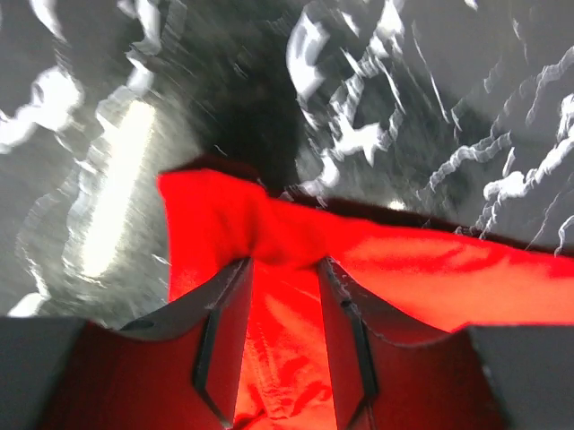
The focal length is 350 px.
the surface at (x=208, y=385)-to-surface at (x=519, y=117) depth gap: 3 inches
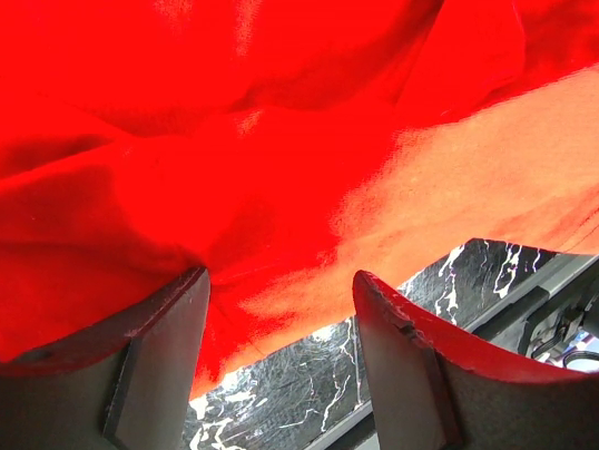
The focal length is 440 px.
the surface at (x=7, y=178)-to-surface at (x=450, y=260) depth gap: 6 inches
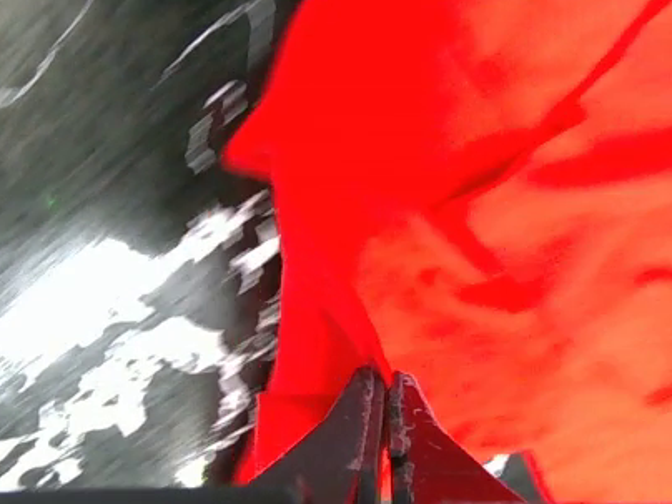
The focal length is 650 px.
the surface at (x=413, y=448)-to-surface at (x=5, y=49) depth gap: 3 inches
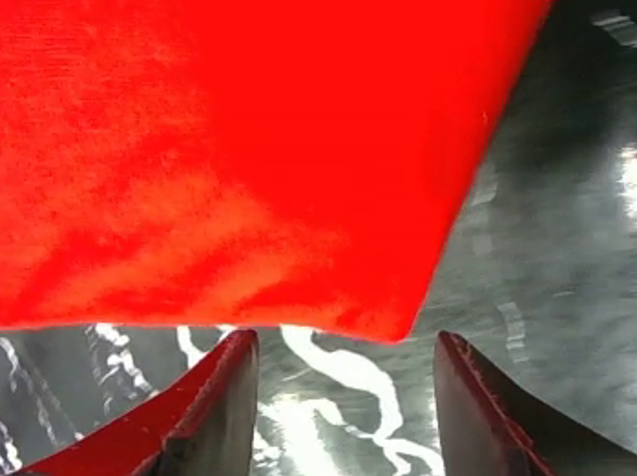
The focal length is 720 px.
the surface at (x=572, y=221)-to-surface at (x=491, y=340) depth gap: 1 inch
